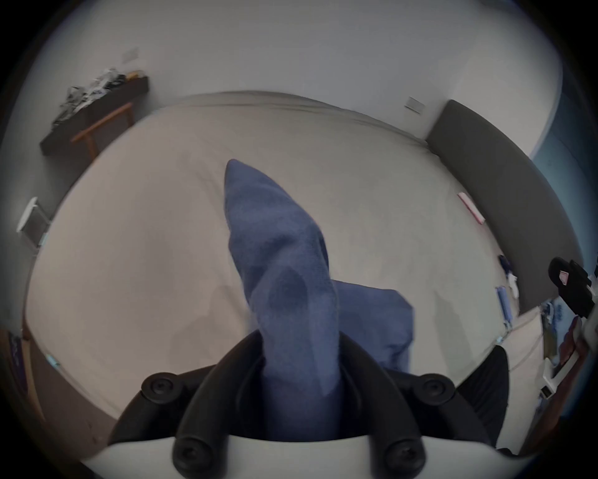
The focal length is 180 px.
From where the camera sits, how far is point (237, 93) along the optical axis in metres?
0.841

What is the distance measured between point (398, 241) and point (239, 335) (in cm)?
38.2

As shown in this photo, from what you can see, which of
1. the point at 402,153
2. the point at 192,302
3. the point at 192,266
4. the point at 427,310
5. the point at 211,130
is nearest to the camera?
the point at 192,302

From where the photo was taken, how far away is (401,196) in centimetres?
49.2

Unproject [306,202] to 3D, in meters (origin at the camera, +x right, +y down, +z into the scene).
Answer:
(0.017, -0.082, 0.381)

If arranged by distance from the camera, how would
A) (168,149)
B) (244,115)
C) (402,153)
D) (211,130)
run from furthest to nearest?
1. (402,153)
2. (244,115)
3. (211,130)
4. (168,149)

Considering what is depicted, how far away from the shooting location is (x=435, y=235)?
0.432 m

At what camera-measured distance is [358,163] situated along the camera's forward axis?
537 mm

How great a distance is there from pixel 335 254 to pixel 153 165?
54.2 centimetres

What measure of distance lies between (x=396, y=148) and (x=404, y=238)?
65.7 cm

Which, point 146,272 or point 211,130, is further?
point 211,130

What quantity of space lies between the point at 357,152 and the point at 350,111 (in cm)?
70.3

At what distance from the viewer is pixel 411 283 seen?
0.323 metres

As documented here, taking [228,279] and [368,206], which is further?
[368,206]

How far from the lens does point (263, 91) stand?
2.935ft

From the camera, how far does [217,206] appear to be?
325mm

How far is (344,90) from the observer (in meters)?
0.897

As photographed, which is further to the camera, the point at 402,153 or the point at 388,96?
the point at 388,96

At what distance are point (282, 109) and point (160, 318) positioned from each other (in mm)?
949

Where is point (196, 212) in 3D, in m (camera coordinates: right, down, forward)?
(-0.202, -0.054, 0.307)

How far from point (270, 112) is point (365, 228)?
28.15 inches

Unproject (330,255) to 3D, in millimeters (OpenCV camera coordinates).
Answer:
(57, 28, 319)

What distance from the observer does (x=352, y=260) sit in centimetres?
32.3
